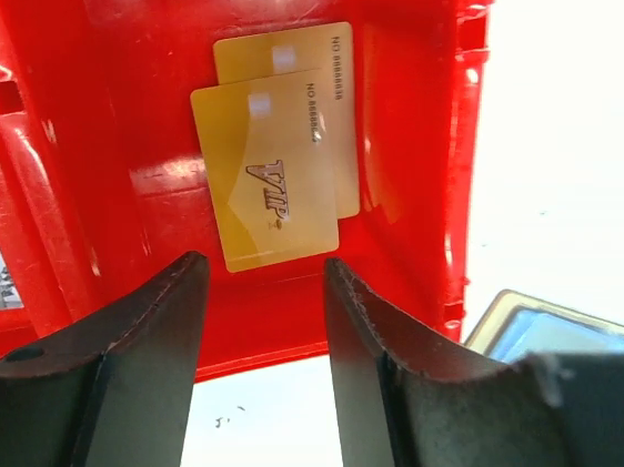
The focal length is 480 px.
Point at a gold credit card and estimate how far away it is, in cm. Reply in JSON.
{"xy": [257, 117], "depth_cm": 19.2}
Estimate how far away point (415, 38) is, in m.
0.14
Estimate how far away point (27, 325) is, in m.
0.22
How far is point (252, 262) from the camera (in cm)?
22.1
